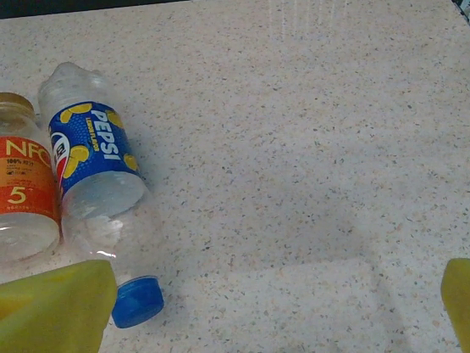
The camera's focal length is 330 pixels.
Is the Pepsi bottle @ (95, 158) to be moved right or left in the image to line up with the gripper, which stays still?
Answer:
right
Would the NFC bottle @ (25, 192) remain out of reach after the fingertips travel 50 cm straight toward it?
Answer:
no
